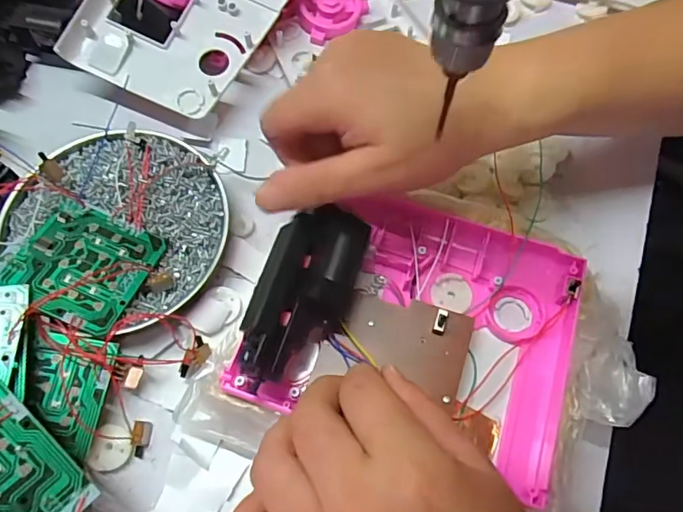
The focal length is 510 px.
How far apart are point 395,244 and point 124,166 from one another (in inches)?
7.05

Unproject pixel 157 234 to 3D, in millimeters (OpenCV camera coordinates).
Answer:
(-116, -14, 316)

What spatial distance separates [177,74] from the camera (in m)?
0.349

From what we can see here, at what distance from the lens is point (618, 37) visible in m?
0.261

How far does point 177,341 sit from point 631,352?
0.250 metres

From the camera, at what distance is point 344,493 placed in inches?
7.29

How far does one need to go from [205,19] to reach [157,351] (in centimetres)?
23.4

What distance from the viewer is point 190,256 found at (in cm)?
31.8

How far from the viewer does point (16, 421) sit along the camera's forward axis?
0.227 metres

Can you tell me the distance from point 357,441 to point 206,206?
186 mm

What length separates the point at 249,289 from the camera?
1.039ft

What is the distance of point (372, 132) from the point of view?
0.754 ft

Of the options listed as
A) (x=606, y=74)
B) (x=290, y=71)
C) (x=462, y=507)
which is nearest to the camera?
(x=462, y=507)

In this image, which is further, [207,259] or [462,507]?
[207,259]

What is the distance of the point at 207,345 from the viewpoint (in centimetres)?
29.5

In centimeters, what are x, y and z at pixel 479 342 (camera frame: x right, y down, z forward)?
(7.6, 4.8, 28.2)

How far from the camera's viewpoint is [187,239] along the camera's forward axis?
318 millimetres

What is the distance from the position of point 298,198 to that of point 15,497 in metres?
0.181

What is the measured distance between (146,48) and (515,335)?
30.7cm

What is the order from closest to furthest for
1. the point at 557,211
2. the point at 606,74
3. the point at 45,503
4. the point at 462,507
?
the point at 462,507 → the point at 45,503 → the point at 606,74 → the point at 557,211

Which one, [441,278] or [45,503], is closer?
[45,503]

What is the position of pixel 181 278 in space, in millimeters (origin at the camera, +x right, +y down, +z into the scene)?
(-98, 14, 311)

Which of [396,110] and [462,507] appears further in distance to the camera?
[396,110]
